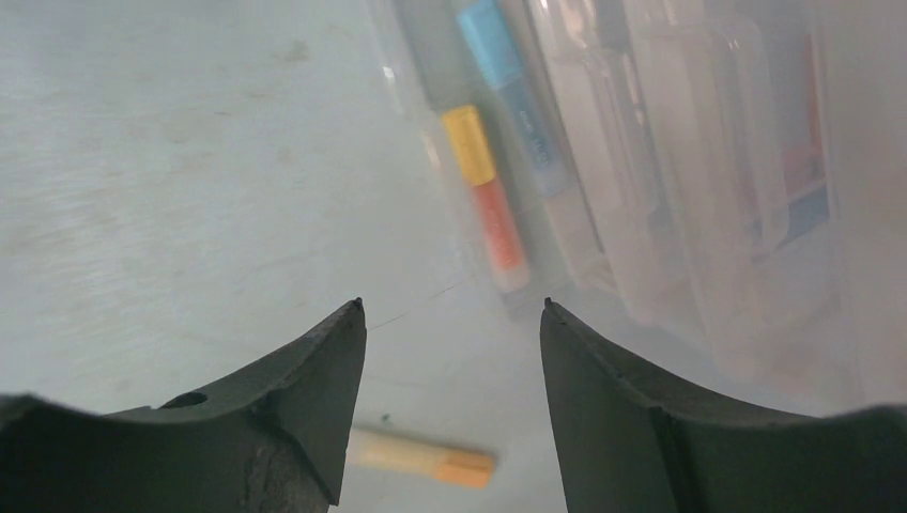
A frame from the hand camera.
Lining my fingers up with the pale yellow marker at 375,451 takes a sideways move of 5 centimetres left.
The yellow cap at 461,120 sits 15 centimetres from the gripper's fingertips.
Straight-line range from the fingertips to the blue marker at 482,26: 17 centimetres.
